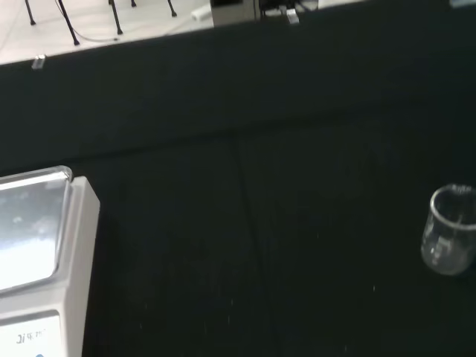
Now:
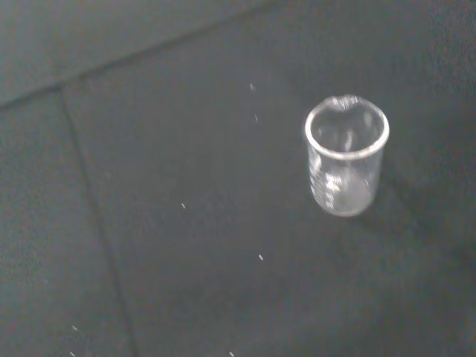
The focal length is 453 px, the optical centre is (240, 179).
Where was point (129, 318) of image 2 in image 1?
[270, 304]
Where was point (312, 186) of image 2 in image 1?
[422, 245]
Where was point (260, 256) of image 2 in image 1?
[373, 287]
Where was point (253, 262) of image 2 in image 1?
[368, 289]
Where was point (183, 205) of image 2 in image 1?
[317, 236]
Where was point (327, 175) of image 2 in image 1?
[440, 237]
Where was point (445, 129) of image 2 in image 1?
out of view
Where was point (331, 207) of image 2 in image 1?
[435, 264]
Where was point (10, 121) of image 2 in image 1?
[194, 148]
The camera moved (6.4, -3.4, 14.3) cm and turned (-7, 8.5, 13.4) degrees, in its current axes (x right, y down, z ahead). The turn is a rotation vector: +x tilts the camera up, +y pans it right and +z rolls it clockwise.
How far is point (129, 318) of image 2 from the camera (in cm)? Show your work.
Match in image 1: (270, 304)
Lens distortion: small
Corrected for the turn = (270, 304) rotated by (7, -8.5, -13.4) degrees = (224, 244)
Parallax in x = 224 - 129 = 95 px
Pixels from centre = 224 - 240 = -16 px
Depth = (focal length · move right - pixels from centre · move ahead) / parallax = (453 · 6.4 - (-16) · 14.3) / 95 = (2899.2 - (-228.8)) / 95 = 3128 / 95 = 32.9 cm
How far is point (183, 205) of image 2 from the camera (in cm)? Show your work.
Match in image 1: (317, 236)
Lens distortion: small
Corrected for the turn = (317, 236) rotated by (7, -8.5, -13.4) degrees = (254, 169)
Parallax in x = 254 - 183 = 71 px
Pixels from centre = 254 - 240 = 14 px
Depth = (focal length · move right - pixels from centre · move ahead) / parallax = (453 · 6.4 - 14 · 14.3) / 71 = (2899.2 - 200.2) / 71 = 2699 / 71 = 38.0 cm
